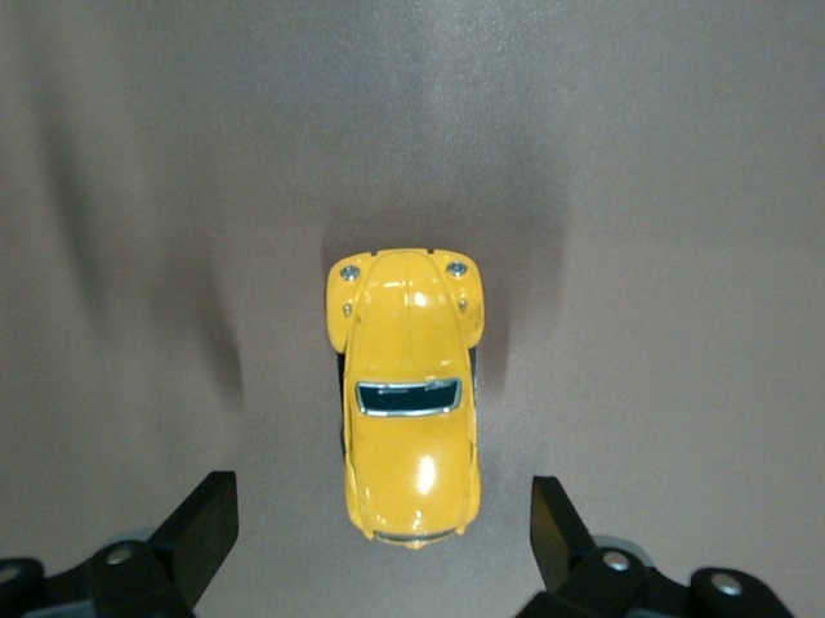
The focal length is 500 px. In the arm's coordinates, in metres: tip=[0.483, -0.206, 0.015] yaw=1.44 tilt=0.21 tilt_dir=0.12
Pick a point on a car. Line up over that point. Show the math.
Car: at (409, 410)
Where the gripper would land: (385, 503)
Offset right in the image ≈ 0.008 m
Offset up in the image ≈ 0.040 m
Image right, in the arm's axes = (cos(yaw), sin(yaw)) = (cos(1.44), sin(1.44)) = (0.130, 0.991)
Image up, in the arm's axes = (-sin(yaw), cos(yaw)) = (-0.991, 0.130)
Move = offset right * image right + offset up * image up = 0.008 * (0.130, 0.991) + 0.040 * (-0.991, 0.130) = (-0.039, 0.013) m
Goal = tip + move = (0.483, -0.206) + (-0.039, 0.013) = (0.444, -0.193) m
Distance to move = sqrt((-0.039)^2 + 0.013^2) = 0.041 m
Lined up before moving (within 0.02 m)? 0.041 >= 0.02, so no
